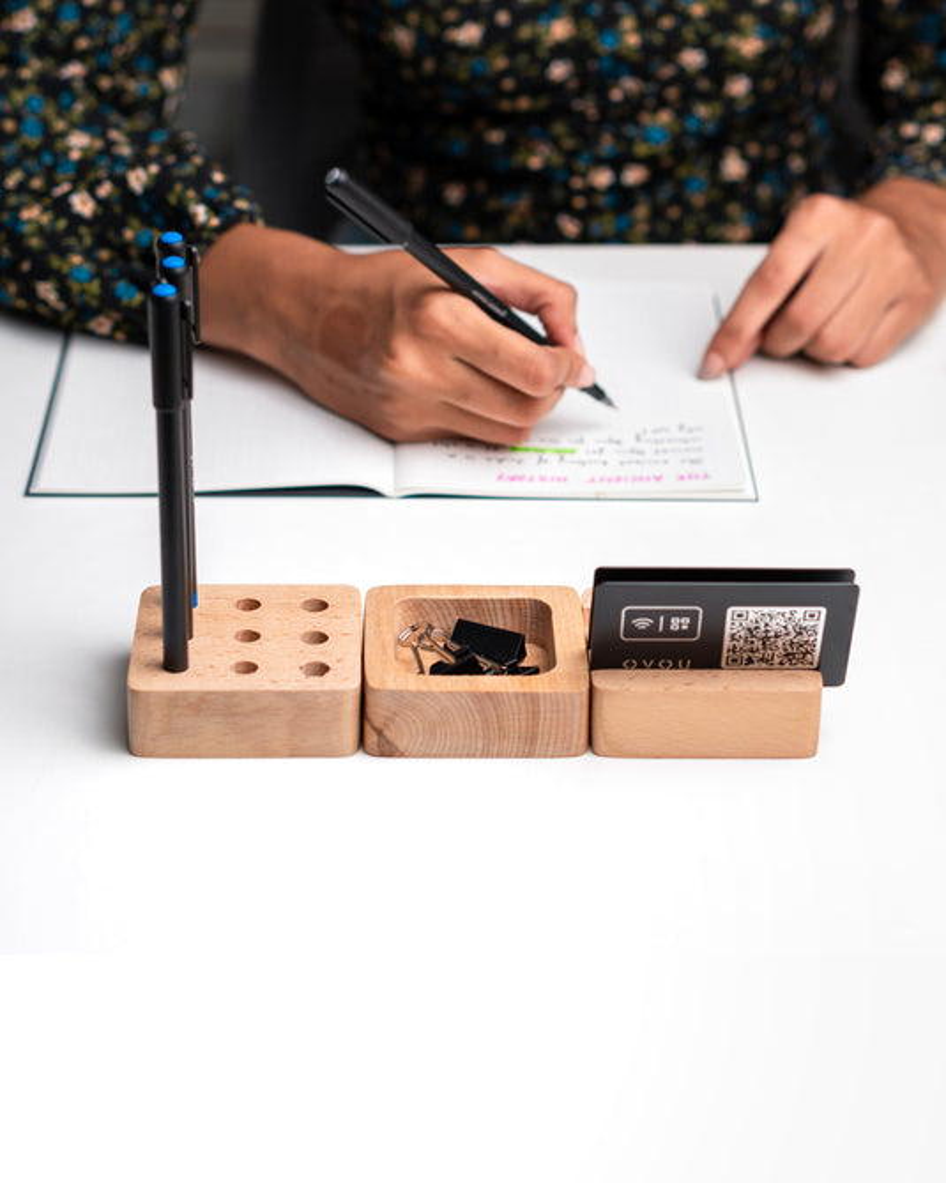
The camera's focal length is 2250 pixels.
how long is the open notebook actually, not in the image
A rough figure will do. -> 281 mm.
Longest side of the pen with blue tip seen at column 188, row 290 — how long? A rough figure will do. -> 123 mm.
How far away from the viewer does the black card seen at column 724, row 618 sit? A rough figure will do. -> 737 mm.
Depth of the wooden pen holder block seen at column 251, row 676 from the viewer? A rough figure will do. -> 733 mm.
Could you tell me how far apart the wooden pen holder block seen at column 251, row 676 and the open notebook seen at column 343, row 451 really are? A rough figure will do. -> 183 mm.
How long is the black card seen at column 724, row 618 please? A rough figure will do. -> 85 mm.
What width must the gripper clear to close on the wooden pen holder block seen at column 251, row 676? A rough figure will do. -> 78 mm.
